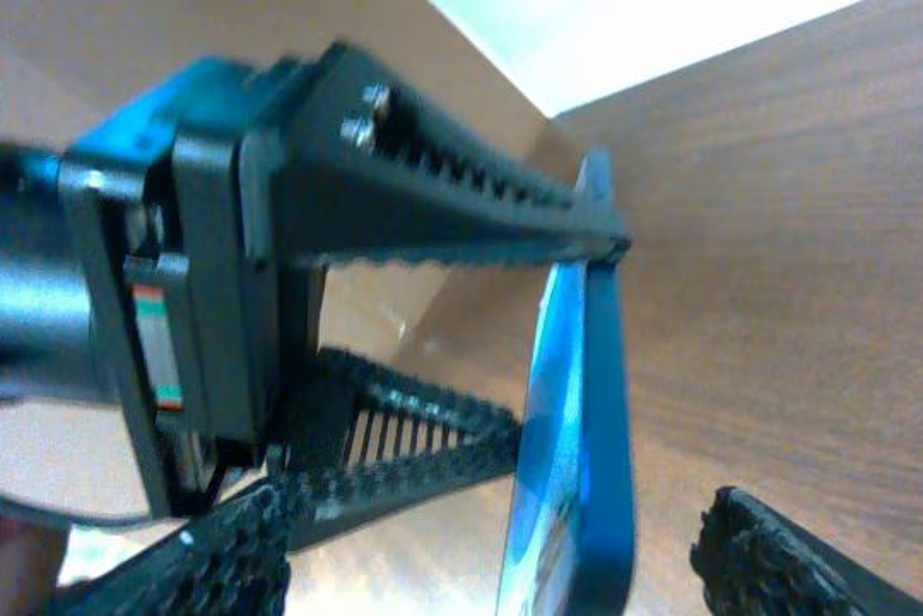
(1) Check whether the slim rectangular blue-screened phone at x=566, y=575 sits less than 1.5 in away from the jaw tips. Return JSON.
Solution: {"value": true}
